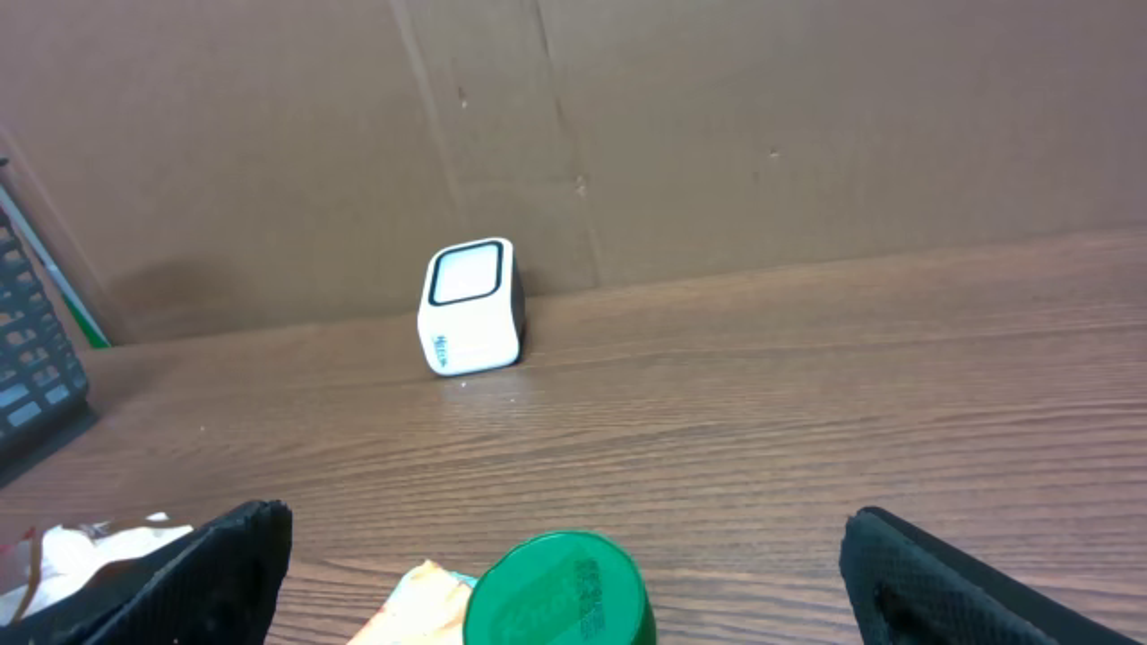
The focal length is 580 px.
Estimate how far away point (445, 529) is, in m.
0.365
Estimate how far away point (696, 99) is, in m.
0.540
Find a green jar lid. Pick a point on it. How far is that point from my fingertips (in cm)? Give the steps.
Where the fingertips would meet: at (567, 533), depth ≈ 9.5 cm
Green jar lid: at (560, 593), depth ≈ 20.4 cm
Ahead = object depth − fingertip depth = 20.4 − 9.5 = 10.9 cm
Right of the fingertips ≈ -0.3 cm
Down from the fingertips ≈ 6.2 cm
Straight-line distance = √(ahead² + right² + down²) = √(10.9² + (-0.3)² + 6.2²) = 12.5 cm
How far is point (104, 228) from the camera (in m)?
0.807
